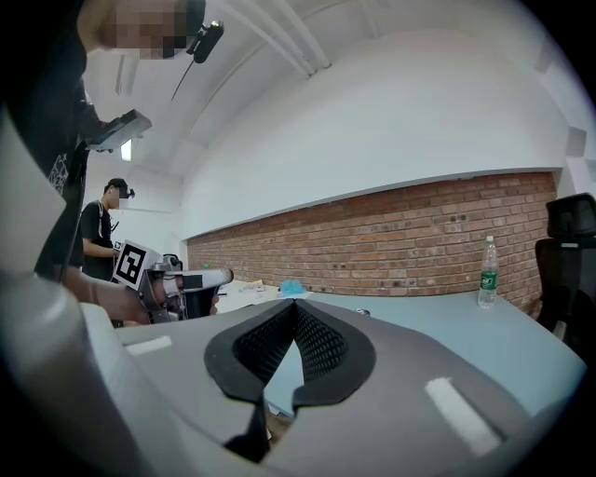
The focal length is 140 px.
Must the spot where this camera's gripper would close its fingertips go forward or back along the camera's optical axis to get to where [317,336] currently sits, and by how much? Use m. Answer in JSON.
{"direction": "back", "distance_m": 0.032}

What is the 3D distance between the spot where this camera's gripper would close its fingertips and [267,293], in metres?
1.03

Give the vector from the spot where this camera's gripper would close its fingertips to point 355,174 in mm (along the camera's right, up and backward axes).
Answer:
(349, 401, -637)

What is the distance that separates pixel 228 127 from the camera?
1.72m

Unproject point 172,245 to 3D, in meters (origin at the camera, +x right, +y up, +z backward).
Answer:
(-2.986, -0.255, -2.773)

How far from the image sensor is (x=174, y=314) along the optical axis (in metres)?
0.18

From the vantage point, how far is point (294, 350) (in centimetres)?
42.2

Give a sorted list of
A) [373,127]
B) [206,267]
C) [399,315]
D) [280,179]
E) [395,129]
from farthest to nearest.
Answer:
[206,267] > [280,179] > [373,127] > [395,129] > [399,315]

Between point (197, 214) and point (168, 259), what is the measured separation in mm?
2472

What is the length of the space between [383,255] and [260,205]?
3.310 feet

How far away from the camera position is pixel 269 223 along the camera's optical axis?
4.260 feet

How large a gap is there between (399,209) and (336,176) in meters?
0.43

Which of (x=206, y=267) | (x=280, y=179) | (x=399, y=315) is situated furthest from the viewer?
(x=206, y=267)

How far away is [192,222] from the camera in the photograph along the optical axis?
2.33m

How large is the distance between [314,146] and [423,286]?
1.13 meters

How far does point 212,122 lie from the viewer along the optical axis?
5.431 ft

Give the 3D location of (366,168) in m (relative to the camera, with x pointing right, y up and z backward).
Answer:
(0.397, 0.378, -0.705)

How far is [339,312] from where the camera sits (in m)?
0.08

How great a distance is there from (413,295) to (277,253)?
1.05 m

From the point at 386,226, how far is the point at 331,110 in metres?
0.91

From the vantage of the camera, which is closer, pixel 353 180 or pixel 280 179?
pixel 353 180

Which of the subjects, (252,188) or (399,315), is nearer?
(399,315)

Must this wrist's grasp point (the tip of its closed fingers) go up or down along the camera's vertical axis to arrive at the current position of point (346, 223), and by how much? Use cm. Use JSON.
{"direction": "up", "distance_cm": 13.2}

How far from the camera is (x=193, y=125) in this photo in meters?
1.61

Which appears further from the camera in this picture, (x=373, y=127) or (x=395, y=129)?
(x=373, y=127)

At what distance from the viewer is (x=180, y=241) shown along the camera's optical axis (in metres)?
2.89

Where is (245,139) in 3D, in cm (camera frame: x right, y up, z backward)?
(-58.5, 110.6, -139.6)
